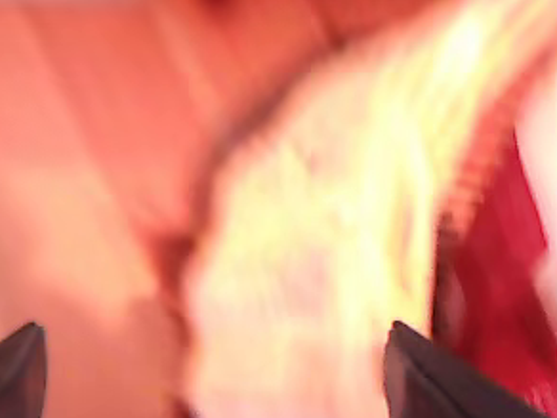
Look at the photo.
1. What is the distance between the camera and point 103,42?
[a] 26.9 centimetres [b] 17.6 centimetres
a
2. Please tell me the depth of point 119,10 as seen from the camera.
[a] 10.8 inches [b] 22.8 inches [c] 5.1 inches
a
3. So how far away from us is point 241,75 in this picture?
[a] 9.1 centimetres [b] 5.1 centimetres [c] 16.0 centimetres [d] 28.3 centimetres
d
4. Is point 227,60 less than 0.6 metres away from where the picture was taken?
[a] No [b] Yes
b
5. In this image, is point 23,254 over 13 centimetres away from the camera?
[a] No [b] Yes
b
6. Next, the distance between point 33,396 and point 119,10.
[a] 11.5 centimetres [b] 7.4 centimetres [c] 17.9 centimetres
c
